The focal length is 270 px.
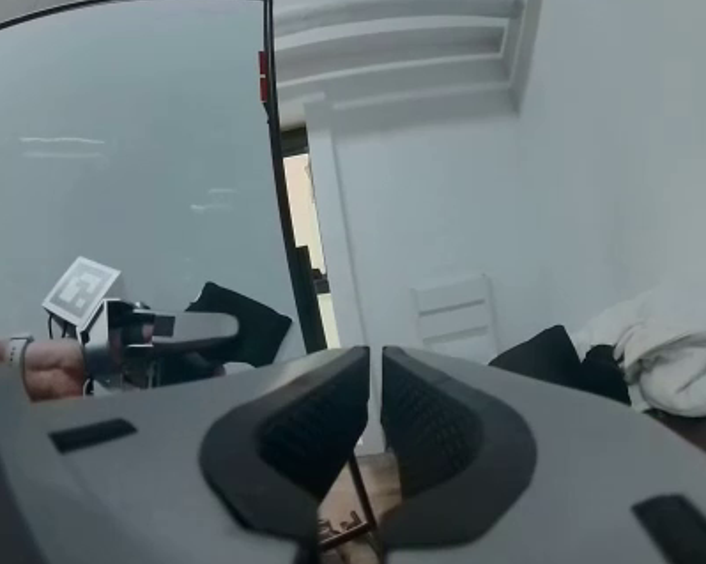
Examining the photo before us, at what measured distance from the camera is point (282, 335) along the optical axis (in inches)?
10.07

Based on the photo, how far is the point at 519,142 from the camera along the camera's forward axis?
1.027 m

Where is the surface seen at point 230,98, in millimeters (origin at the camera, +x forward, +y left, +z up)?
(402, 238, 328)

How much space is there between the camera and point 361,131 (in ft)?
3.634

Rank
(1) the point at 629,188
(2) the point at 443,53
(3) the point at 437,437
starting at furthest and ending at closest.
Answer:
(2) the point at 443,53, (1) the point at 629,188, (3) the point at 437,437

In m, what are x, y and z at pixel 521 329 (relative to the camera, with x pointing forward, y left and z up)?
(1.177, -0.807, -0.264)

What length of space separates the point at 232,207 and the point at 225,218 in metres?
0.022

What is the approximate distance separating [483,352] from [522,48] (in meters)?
1.453

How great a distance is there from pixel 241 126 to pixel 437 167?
94.0 cm

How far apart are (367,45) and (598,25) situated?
97.9cm

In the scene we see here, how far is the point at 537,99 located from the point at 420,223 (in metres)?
0.781

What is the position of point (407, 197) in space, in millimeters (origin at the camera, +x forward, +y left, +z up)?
(1138, -246, 378)

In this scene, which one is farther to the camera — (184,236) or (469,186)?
(469,186)

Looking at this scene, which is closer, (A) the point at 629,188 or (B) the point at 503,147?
(A) the point at 629,188

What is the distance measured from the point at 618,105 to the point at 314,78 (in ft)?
4.230

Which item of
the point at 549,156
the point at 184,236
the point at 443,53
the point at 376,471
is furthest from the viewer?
the point at 376,471

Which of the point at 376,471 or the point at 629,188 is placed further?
the point at 376,471

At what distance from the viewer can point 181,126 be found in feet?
1.242

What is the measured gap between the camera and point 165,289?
16.16 inches

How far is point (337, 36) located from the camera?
880 millimetres

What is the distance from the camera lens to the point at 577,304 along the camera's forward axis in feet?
3.001

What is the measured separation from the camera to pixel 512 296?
3.795 feet

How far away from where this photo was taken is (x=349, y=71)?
105.2 cm
